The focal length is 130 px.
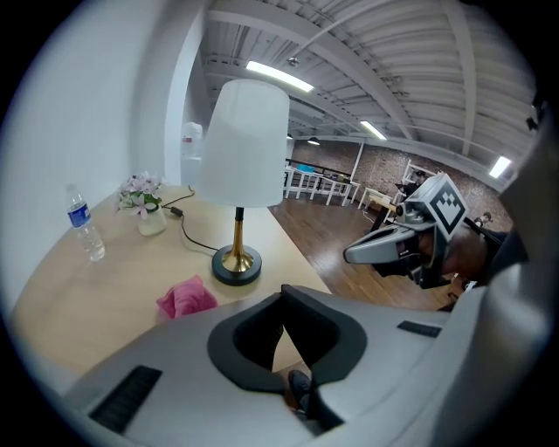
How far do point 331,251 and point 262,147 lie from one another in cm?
186.2

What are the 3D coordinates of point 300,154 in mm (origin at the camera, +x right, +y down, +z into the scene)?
(956, -3108, 5720)

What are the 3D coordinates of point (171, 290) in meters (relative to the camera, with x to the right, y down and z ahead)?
(-0.221, 0.143, 0.203)

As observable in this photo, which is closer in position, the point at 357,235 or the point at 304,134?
the point at 357,235

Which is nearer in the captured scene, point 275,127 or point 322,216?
point 275,127

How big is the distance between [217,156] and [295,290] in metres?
0.182

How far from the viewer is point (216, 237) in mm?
420

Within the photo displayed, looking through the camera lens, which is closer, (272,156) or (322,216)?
(272,156)

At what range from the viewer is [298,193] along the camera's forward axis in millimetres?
3732

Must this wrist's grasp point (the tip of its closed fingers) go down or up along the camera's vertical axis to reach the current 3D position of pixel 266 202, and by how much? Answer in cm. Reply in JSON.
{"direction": "up", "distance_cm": 7.9}

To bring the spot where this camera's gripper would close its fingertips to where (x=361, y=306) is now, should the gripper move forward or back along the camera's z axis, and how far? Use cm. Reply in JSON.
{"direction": "back", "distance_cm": 5.1}

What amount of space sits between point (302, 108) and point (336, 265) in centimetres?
478.1

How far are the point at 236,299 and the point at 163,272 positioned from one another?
0.645 feet

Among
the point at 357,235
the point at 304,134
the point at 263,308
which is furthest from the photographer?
the point at 304,134

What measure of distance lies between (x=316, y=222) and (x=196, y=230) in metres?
2.351

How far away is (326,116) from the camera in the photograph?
3.699 meters

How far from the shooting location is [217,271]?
10.97 inches

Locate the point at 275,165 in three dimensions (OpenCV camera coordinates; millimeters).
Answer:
(-7, -80, 182)

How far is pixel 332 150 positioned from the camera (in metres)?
5.372

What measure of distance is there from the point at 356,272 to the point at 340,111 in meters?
4.556

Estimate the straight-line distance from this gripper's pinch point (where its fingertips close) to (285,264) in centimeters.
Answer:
28.0

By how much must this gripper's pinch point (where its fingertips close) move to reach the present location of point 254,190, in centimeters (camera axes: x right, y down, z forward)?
(-4.3, -9.3, 6.3)

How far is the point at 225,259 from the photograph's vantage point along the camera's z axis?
0.308m

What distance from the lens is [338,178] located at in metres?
3.549

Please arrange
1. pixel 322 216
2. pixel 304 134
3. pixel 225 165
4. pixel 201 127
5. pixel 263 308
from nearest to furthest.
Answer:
pixel 263 308, pixel 225 165, pixel 201 127, pixel 322 216, pixel 304 134

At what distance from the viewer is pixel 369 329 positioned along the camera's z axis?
0.133ft

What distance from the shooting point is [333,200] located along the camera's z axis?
423.8cm
